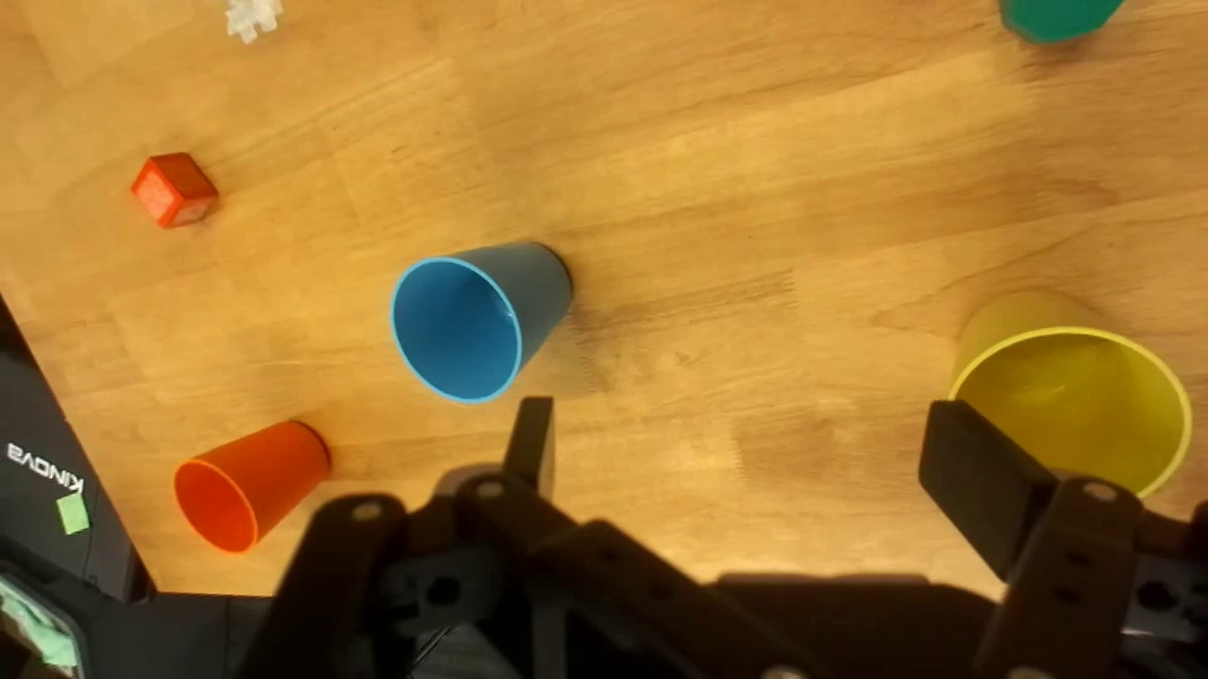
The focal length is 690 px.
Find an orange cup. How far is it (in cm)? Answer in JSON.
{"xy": [245, 482], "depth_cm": 47.0}
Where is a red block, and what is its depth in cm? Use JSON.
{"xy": [174, 190], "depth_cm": 46.4}
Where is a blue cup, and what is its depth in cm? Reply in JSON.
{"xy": [479, 307], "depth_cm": 41.3}
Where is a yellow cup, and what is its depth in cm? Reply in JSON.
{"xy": [1071, 388], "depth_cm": 32.2}
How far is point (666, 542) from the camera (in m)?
0.449
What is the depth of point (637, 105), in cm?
35.5
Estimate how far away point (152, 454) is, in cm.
63.5
